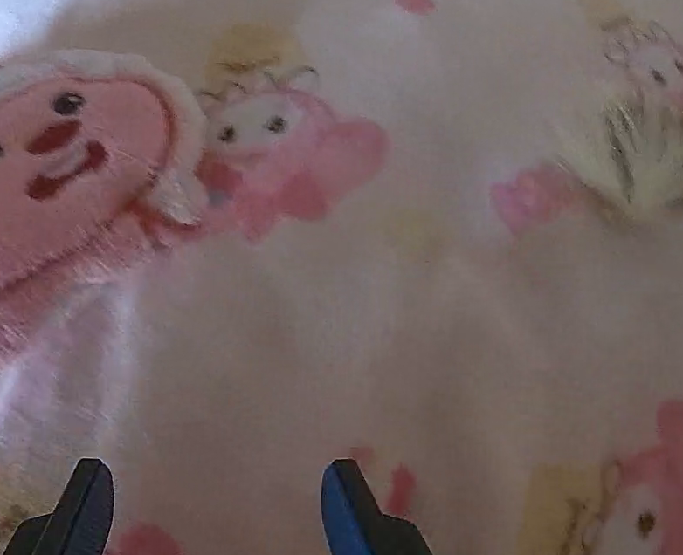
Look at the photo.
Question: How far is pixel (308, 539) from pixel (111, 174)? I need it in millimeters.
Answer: Close to 125 mm.

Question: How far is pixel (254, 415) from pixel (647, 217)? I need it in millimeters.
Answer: Close to 156 mm.

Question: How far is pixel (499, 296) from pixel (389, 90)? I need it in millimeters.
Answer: Close to 85 mm.

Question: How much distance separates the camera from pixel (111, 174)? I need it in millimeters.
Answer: Estimated at 156 mm.

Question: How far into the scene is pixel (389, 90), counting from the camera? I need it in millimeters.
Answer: Close to 194 mm.

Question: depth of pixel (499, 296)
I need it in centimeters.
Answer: Somewhere near 16.6 cm.

